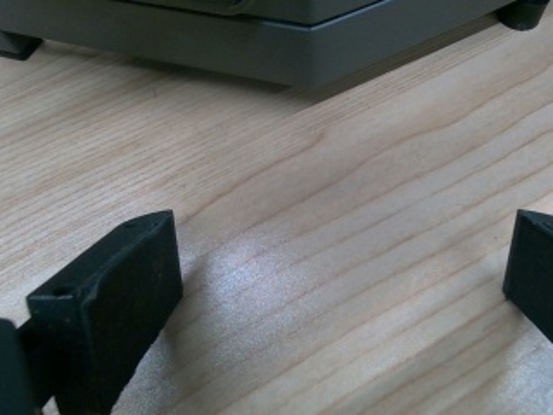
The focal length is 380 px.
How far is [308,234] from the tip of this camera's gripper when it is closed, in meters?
0.036

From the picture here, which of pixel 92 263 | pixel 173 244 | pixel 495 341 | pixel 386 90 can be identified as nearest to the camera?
pixel 92 263

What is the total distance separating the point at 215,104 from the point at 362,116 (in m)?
0.070

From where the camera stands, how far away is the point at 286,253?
5.65 inches

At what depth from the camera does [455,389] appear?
0.117 m

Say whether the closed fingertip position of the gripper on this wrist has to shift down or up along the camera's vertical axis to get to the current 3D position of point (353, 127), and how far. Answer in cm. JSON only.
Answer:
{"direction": "up", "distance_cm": 4.3}

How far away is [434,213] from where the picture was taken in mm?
146

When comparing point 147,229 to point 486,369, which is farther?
point 486,369

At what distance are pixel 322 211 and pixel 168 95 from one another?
97mm

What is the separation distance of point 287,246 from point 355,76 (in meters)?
0.095

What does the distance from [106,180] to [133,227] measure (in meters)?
0.085

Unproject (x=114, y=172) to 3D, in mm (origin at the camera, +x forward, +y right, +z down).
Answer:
(167, -70, -15)

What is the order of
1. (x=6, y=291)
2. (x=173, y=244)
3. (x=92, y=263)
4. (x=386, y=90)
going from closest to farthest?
(x=92, y=263) < (x=173, y=244) < (x=6, y=291) < (x=386, y=90)

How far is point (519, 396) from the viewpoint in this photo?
0.374ft

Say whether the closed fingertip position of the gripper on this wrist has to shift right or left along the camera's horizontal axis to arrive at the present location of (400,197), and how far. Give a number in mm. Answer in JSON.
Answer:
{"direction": "right", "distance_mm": 32}

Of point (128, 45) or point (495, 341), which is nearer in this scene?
point (495, 341)

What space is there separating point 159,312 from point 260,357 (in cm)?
4.8

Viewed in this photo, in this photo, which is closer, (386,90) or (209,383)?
(209,383)

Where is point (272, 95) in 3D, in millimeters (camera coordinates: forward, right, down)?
(181, -2, -54)

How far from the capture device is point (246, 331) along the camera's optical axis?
5.17 inches

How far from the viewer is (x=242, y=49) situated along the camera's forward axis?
0.495 feet

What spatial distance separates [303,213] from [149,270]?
76mm

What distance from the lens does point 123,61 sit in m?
0.199

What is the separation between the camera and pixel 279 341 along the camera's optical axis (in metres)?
0.129

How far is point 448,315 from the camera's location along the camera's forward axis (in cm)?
12.8

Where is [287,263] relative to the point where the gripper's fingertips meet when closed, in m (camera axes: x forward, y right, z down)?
(0.030, -0.015, 0.015)

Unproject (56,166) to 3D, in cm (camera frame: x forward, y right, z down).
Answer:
(17.1, -9.6, -1.8)
